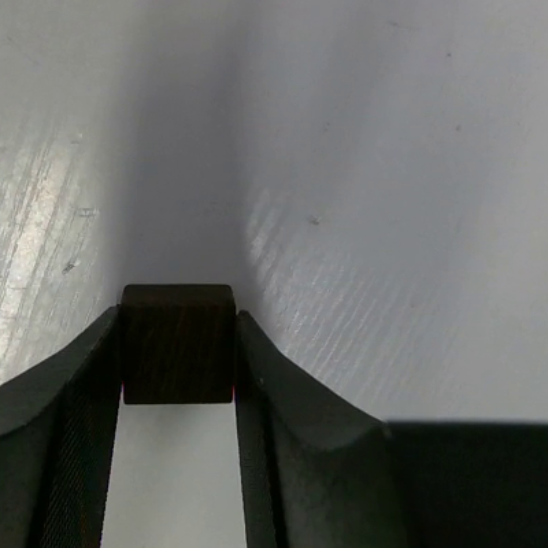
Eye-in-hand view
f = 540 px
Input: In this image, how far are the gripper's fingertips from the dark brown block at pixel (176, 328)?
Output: 0.7 centimetres
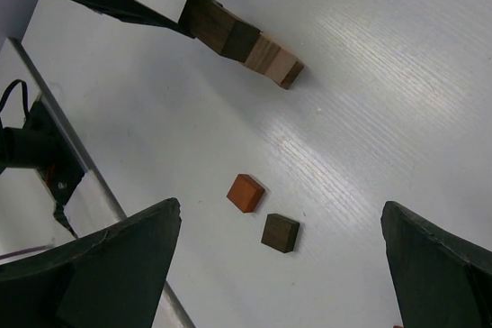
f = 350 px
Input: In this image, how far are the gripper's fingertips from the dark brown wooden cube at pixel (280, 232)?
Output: 19.2 centimetres
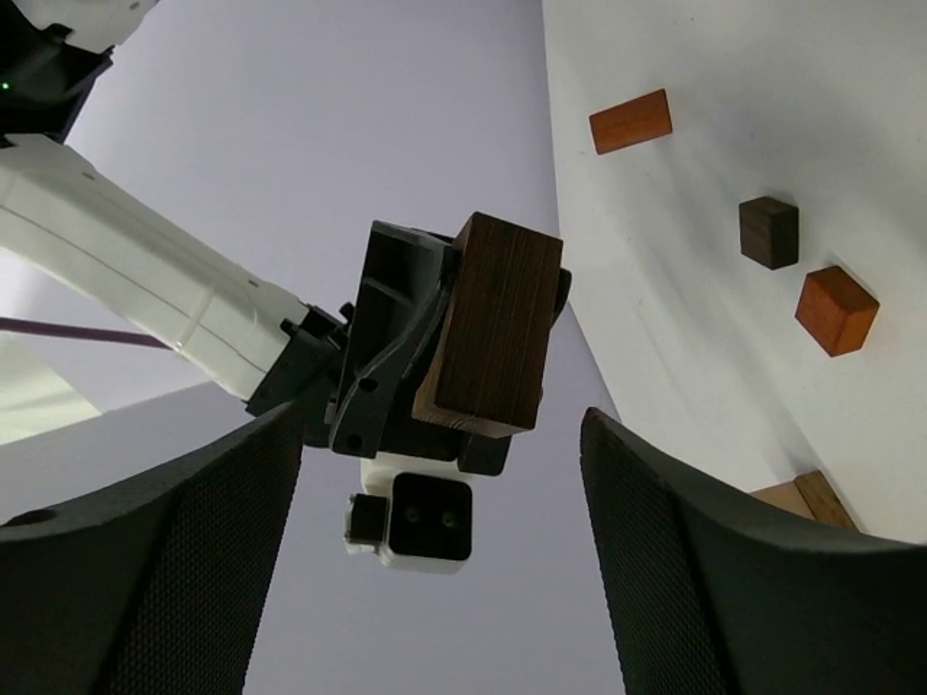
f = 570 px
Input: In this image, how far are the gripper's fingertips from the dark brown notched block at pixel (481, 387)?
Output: 1.7 centimetres
